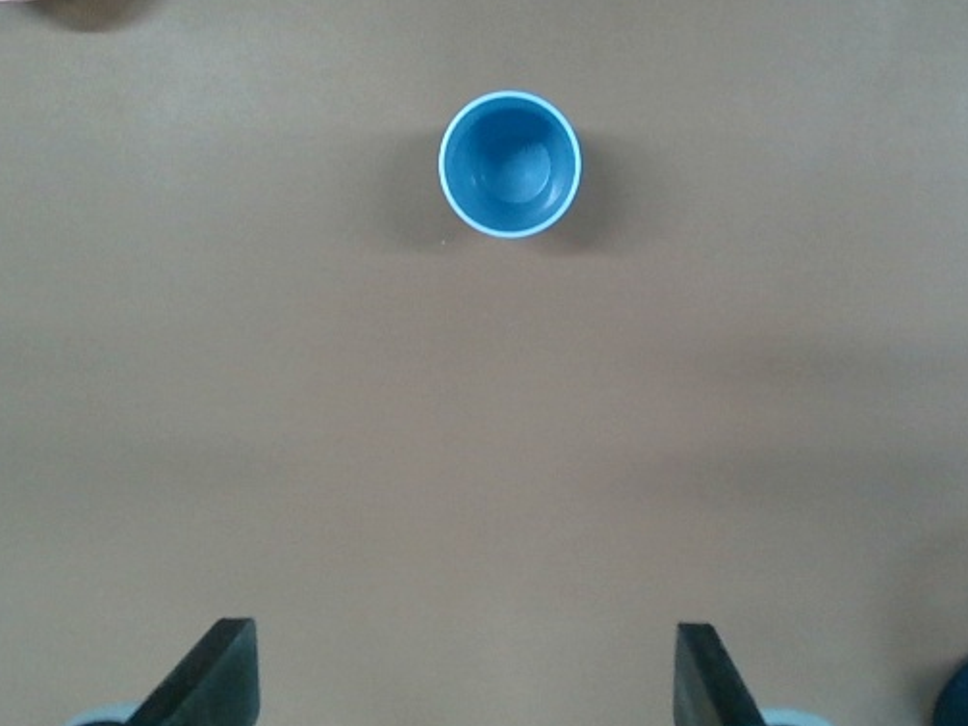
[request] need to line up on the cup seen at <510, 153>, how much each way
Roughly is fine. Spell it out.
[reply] Right one centimetre and up seventeen centimetres.
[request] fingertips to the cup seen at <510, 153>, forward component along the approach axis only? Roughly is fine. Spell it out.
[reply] Thirty-six centimetres.
